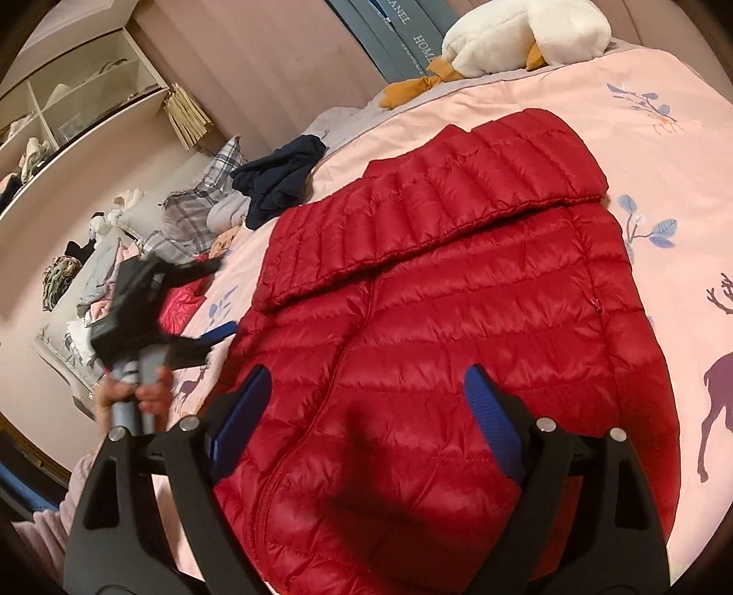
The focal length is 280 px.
[request] Please compute the straight-line distance between the dark navy garment @ (279, 182) and the jacket @ (458, 320). (in centimetres)
[reply] 67.6 centimetres.
[request] Pick the nearer of the jacket @ (458, 320) and the surface at (232, 118).
[reply] The jacket @ (458, 320).
[request] Where along the depth axis is the dark navy garment @ (279, 182), counting from the camera? (in centimetres)
[reply] 69.3 centimetres.
